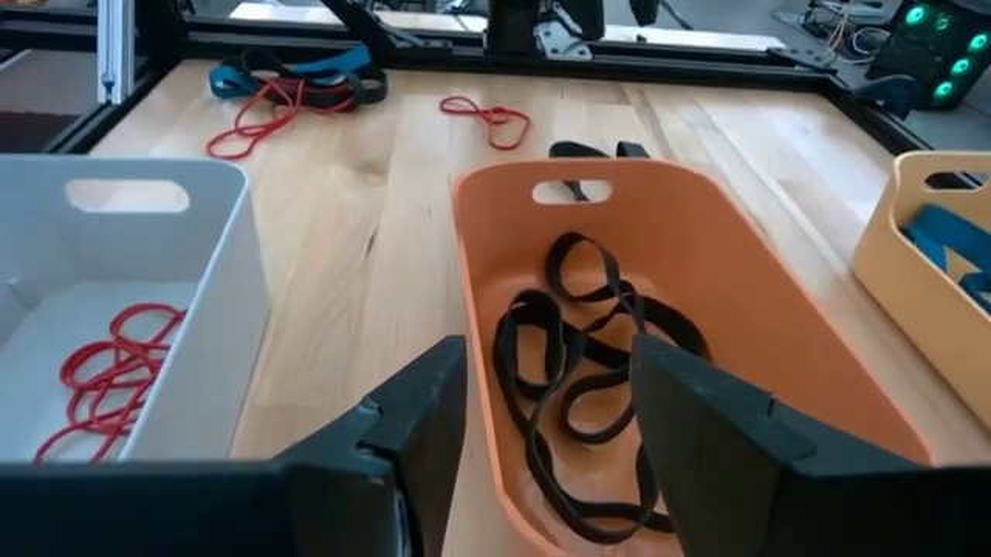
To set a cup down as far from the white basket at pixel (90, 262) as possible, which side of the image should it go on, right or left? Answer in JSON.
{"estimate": "right"}

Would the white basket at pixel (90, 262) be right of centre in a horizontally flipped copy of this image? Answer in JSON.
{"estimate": "yes"}

